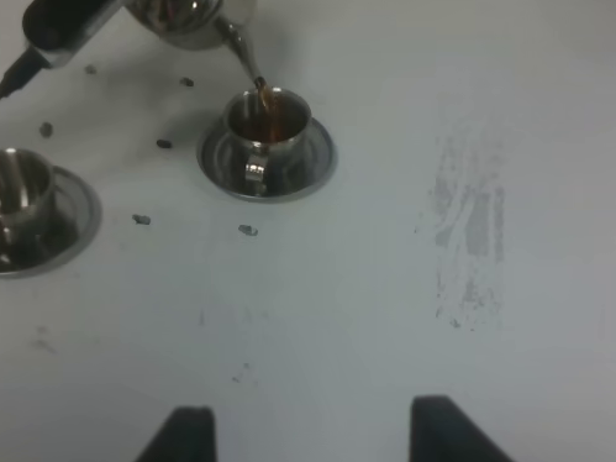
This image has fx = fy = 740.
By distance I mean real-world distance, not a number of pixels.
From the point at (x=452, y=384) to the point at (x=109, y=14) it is 26.4 cm.
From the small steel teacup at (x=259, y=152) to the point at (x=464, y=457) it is 39.4 cm.
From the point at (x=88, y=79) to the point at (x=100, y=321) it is 23.1 cm.
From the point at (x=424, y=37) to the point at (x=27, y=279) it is 37.5 cm.
